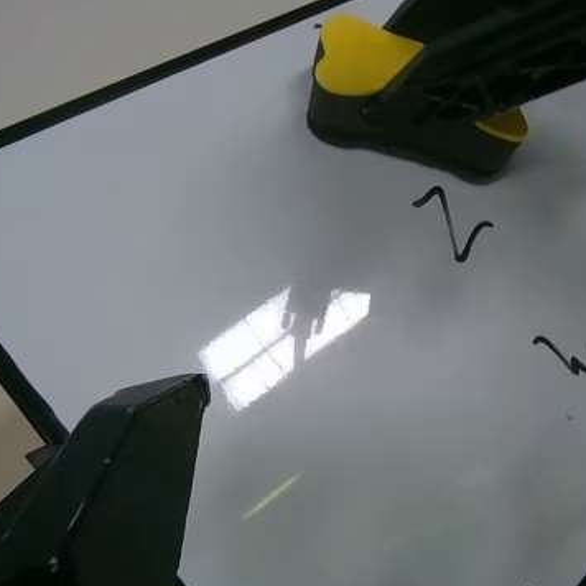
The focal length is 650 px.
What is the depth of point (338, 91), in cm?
18.6
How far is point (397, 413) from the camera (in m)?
0.176
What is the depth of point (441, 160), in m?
0.205
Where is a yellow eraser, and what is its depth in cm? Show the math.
Pixel: (374, 74)
Opposite edges: (347, 96), (376, 26)
Apparent size = √((376 − 347)² + (96 − 26)²) = 76 px
Real size ≈ 2.3 cm
Distance from the camera = focal length × real size ÷ apparent size = 650 × 2.3 ÷ 76 = 19.7 cm
